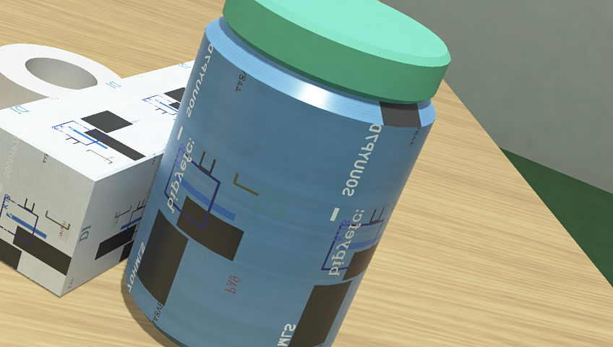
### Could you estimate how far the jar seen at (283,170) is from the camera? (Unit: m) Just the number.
0.258

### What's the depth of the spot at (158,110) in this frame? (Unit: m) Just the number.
0.340

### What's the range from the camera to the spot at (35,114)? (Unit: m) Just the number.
0.299

